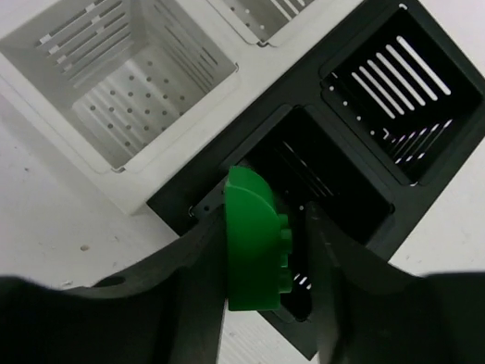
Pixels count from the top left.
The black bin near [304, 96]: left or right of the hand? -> right
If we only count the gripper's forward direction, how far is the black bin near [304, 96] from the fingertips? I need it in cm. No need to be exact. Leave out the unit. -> 7
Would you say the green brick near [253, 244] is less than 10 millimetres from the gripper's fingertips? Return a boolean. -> false
